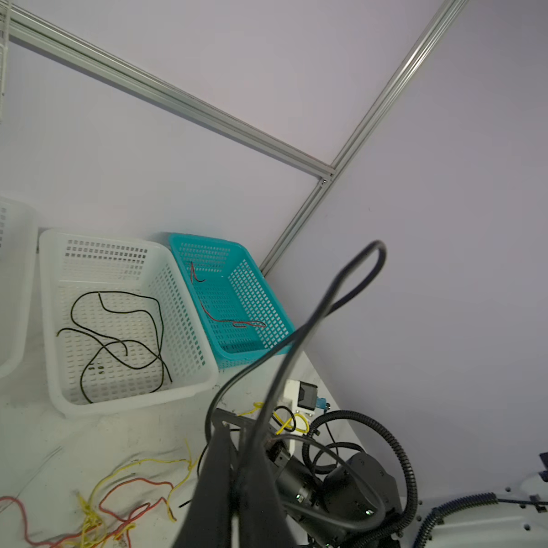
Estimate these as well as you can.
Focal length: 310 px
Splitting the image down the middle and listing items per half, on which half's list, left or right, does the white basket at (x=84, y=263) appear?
Left
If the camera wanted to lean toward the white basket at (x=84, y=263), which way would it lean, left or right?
Left
